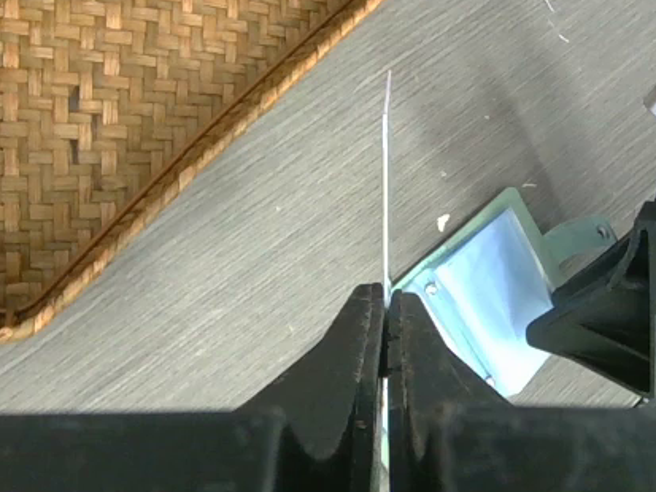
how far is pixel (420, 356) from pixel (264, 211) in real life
25.6cm
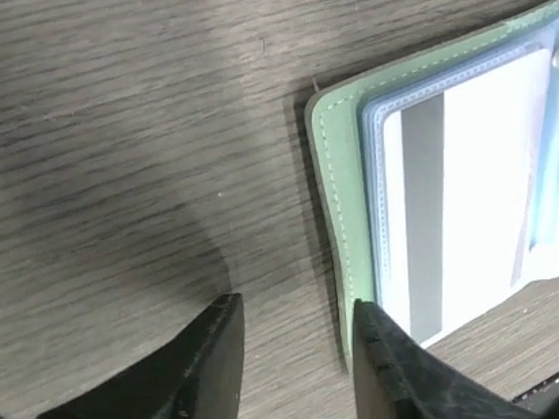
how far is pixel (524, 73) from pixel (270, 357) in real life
10.5cm
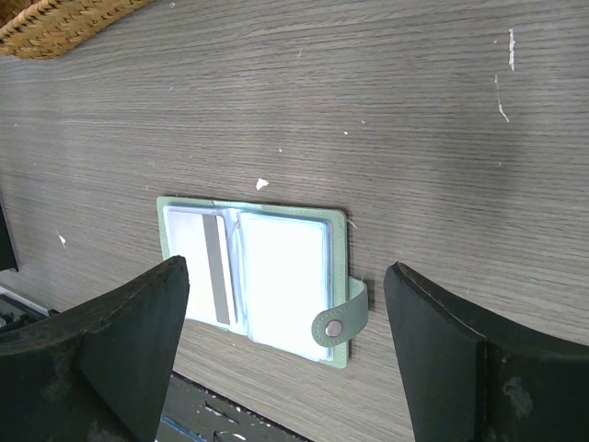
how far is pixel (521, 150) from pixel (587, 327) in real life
8.7cm
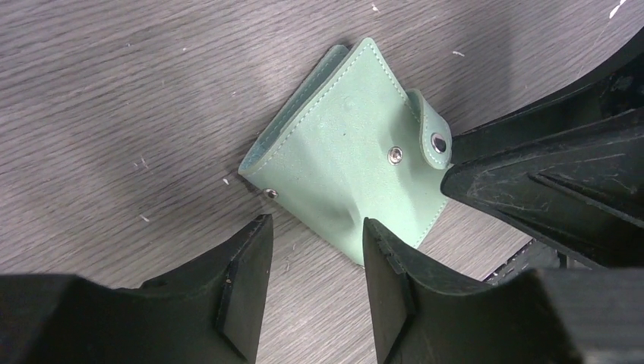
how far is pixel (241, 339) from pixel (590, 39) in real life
30.5cm
